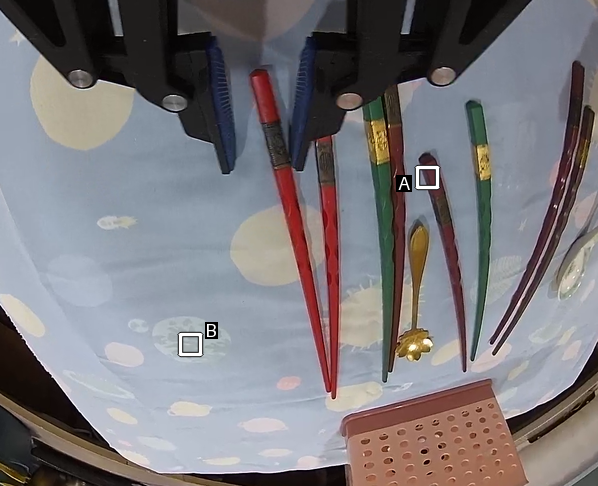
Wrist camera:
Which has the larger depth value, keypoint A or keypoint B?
keypoint B
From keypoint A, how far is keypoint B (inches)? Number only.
6.8
